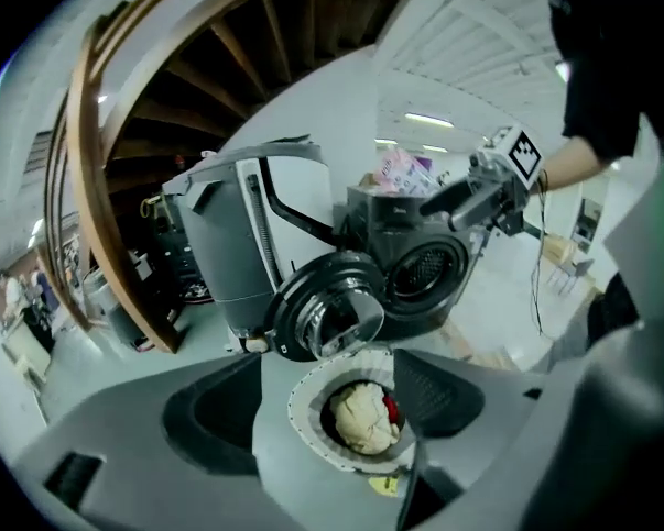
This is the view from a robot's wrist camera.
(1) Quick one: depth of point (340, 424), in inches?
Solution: ~20.0 in.
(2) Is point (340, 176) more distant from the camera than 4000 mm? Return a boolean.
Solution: False
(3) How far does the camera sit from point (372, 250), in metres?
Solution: ~0.634 m.
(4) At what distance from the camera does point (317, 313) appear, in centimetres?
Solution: ~44.7 cm.
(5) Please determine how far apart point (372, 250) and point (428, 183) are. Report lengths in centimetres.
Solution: ~35.3 cm.
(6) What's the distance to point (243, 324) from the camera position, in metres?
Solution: ~0.779 m.
